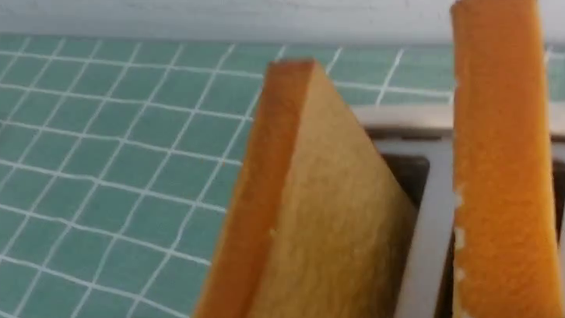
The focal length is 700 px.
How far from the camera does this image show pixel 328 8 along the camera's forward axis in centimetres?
52.8

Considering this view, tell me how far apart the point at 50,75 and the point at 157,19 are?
0.410 feet

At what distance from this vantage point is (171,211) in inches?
19.59

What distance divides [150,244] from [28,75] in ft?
0.942

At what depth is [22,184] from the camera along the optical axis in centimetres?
57.9

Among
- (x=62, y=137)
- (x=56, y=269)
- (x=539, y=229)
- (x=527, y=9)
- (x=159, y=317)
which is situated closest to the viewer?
(x=539, y=229)

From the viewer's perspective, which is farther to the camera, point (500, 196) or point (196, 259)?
point (196, 259)

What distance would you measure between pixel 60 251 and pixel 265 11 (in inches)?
9.50

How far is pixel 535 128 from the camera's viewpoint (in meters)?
0.117

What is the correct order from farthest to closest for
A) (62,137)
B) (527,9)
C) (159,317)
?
1. (62,137)
2. (159,317)
3. (527,9)

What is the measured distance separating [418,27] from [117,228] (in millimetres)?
256

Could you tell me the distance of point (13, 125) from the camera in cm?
63.7

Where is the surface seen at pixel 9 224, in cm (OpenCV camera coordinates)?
(-21.8, 5.2, 55.2)

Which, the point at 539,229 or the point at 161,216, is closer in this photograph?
the point at 539,229

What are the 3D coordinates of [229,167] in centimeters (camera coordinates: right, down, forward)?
(-3.8, 0.6, 50.6)

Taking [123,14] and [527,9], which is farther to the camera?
[123,14]

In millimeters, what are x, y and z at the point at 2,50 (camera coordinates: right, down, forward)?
(-291, -113, 731)

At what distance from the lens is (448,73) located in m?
0.486

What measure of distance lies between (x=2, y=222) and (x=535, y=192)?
52.1 cm

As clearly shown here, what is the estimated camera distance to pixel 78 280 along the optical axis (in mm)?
487

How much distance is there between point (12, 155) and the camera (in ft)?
2.002

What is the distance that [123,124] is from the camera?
1.909 feet

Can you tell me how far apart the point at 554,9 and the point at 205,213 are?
0.838ft
